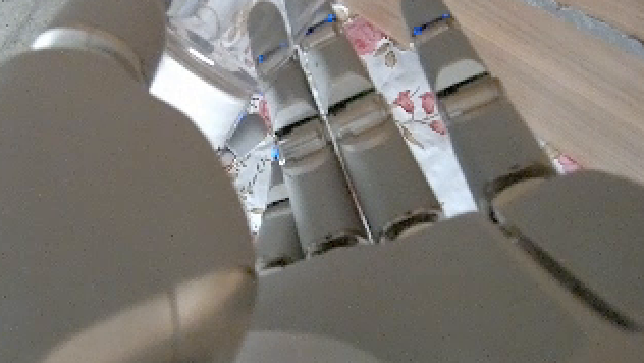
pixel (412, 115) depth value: 57.1 centimetres
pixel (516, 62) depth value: 37.4 centimetres
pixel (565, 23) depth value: 27.6 centimetres
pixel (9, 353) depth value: 3.8 centimetres
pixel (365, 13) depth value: 57.5 centimetres
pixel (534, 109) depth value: 44.0 centimetres
